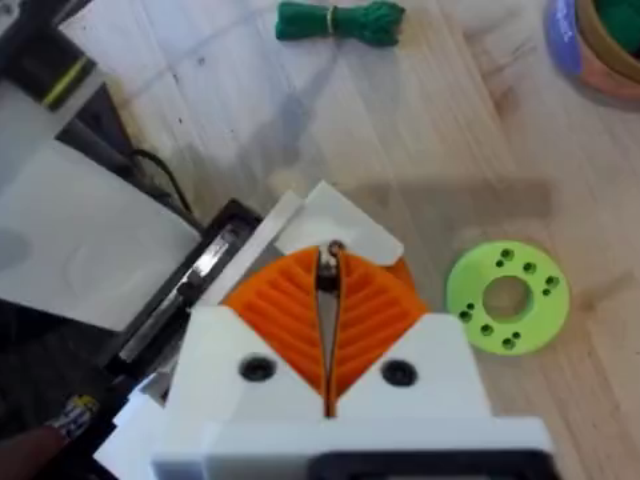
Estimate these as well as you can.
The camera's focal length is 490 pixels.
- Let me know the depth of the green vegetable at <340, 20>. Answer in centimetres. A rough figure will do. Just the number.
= 38
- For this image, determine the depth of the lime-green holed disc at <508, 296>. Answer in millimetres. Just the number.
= 388
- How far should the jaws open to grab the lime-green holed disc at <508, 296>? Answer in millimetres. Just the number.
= 89
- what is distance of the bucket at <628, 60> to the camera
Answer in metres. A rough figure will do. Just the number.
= 0.29
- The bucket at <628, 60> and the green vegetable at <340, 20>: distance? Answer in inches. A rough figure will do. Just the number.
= 8
